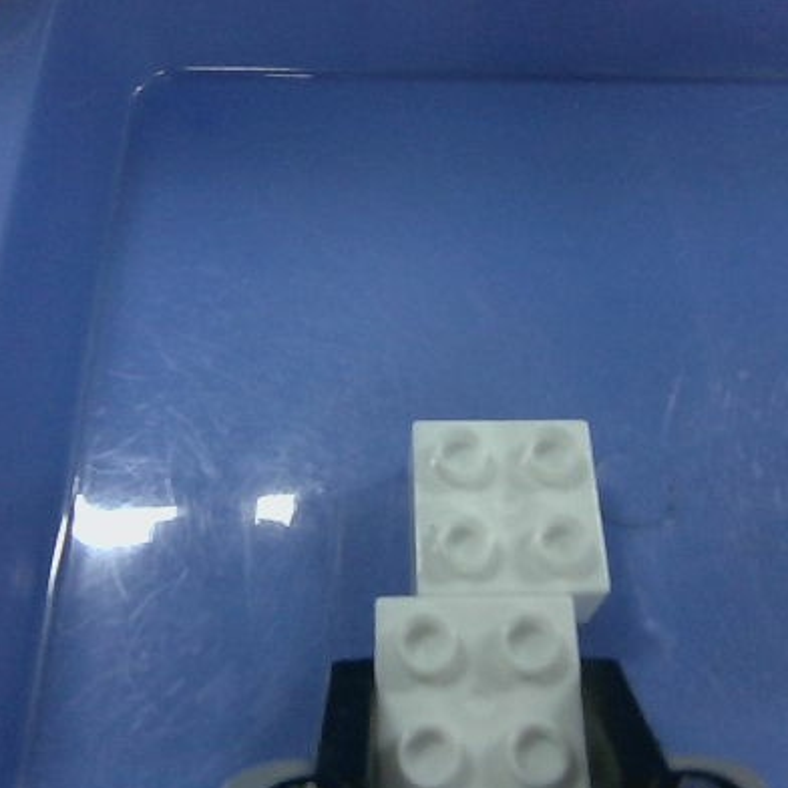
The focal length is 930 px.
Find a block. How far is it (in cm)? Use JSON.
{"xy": [479, 732], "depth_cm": 14.0}
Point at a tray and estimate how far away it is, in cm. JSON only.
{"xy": [306, 181], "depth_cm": 21.9}
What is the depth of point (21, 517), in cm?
16.7
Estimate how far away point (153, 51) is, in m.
0.23
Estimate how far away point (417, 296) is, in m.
0.20
